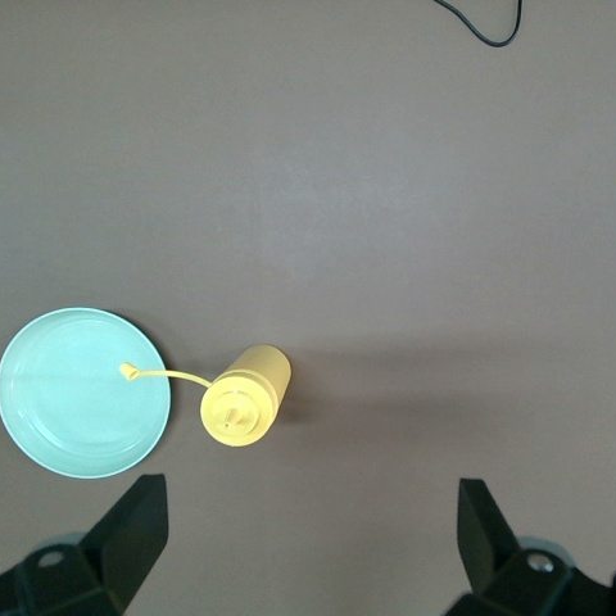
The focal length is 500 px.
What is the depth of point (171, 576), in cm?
60.6
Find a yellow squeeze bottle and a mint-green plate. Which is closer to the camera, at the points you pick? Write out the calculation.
Yellow squeeze bottle: pixel (241, 401), depth ≈ 41.1 cm
Mint-green plate: pixel (85, 422), depth ≈ 58.1 cm
Depths: 41.1 < 58.1
Closer: yellow squeeze bottle
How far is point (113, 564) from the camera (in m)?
0.116
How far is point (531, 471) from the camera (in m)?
0.589
